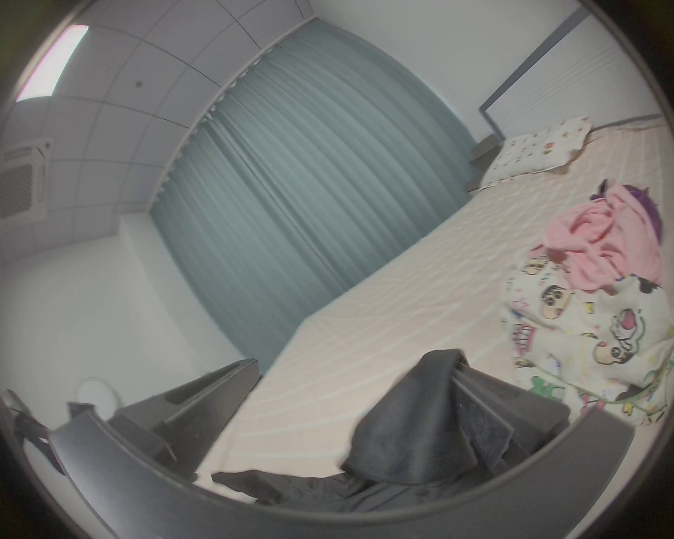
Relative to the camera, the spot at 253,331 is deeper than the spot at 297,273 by one foot.
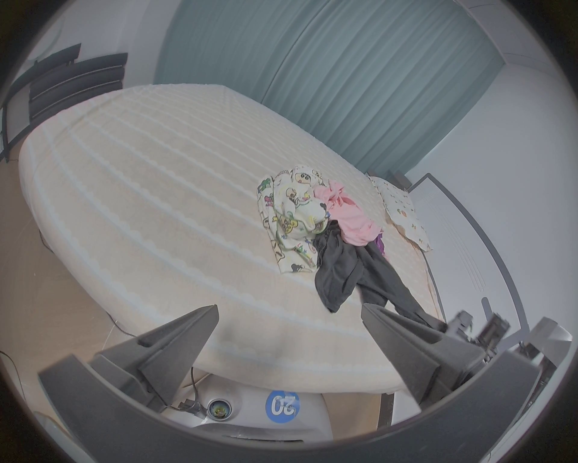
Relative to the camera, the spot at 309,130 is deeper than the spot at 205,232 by four feet.
